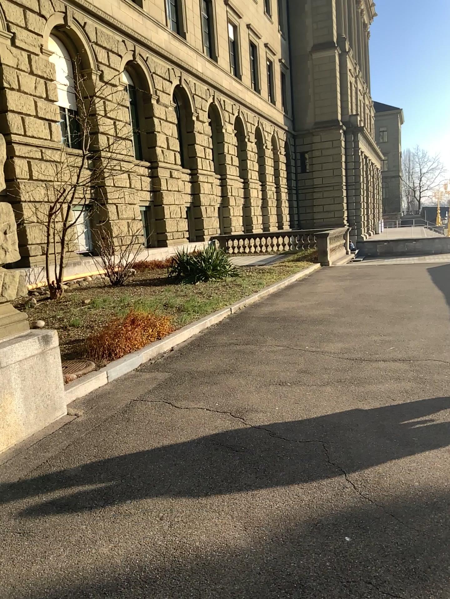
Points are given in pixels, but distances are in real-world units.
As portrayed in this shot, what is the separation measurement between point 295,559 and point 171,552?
1.84 ft

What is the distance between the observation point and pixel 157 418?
3783 millimetres

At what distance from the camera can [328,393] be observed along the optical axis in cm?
417

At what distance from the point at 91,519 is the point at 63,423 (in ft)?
4.41

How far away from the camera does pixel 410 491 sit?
2688 mm

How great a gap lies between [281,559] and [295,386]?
7.35 ft

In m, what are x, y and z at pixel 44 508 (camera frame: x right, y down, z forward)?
(-0.97, 1.16, 2.68)

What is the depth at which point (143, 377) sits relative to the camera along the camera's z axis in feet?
15.9

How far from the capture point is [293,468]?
2.97m

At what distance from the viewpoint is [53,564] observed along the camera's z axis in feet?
7.34

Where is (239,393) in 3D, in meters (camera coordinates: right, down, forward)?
(0.13, 0.86, 4.27)

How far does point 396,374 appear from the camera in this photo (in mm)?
4492

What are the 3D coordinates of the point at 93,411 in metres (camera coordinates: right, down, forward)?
(-1.04, 0.95, 3.97)

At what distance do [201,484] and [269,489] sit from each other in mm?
386

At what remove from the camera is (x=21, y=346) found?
140 inches

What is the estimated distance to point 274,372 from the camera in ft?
15.7

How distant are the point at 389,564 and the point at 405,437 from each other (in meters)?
1.26
